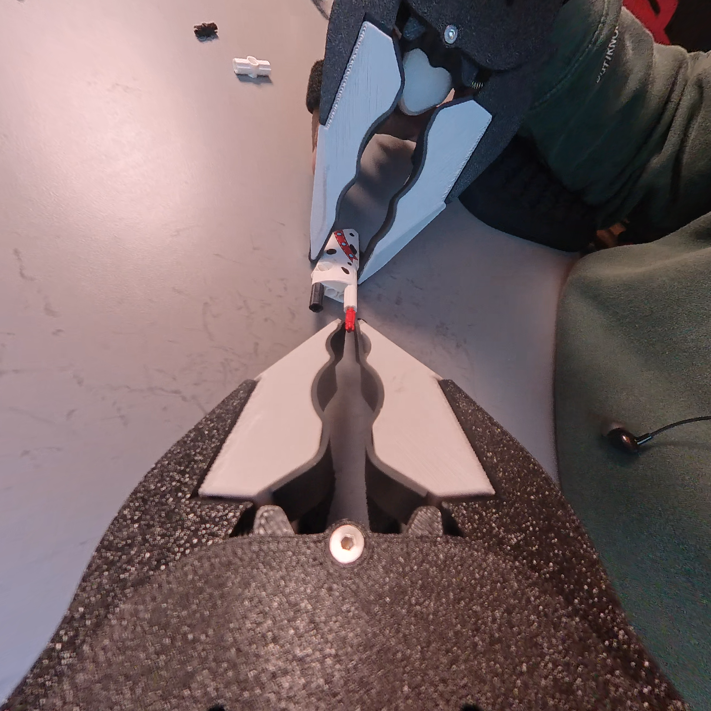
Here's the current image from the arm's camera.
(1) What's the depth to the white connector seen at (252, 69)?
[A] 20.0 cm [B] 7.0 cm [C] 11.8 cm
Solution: A
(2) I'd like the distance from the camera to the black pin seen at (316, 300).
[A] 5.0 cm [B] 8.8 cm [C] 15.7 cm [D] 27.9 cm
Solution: C
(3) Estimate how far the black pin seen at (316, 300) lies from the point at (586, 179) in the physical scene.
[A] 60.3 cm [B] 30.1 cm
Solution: B
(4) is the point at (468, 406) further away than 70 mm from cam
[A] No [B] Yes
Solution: B
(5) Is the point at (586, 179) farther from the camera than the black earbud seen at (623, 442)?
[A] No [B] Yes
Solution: B
